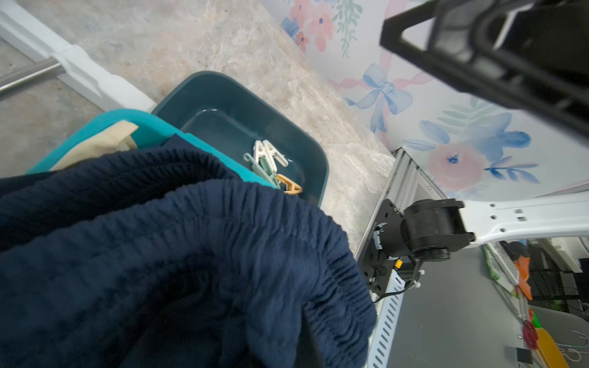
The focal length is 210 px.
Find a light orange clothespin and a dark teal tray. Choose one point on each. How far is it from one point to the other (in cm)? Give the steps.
Light orange clothespin: at (285, 182), depth ≈ 35.3 cm
Dark teal tray: at (211, 108), depth ≈ 34.7 cm
Offset across the image ≈ 17.0 cm
Depth offset = 35.3 - 34.7 = 0.6 cm
Total distance = sqrt(offset across the image^2 + depth offset^2) = sqrt(17.0^2 + 0.6^2) = 17.0 cm
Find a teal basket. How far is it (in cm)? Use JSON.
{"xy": [154, 131], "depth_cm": 19.6}
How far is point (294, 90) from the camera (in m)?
0.486
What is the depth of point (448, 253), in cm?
30.6
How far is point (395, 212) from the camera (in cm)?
47.8
